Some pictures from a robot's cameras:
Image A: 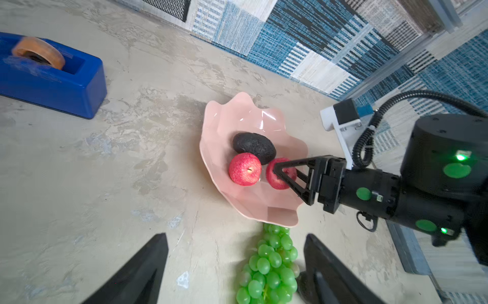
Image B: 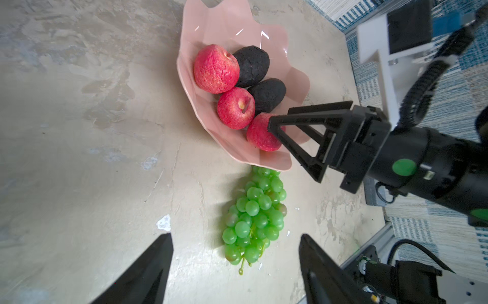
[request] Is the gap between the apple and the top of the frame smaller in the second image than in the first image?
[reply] yes
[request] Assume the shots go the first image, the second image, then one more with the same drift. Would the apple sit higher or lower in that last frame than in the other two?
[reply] higher
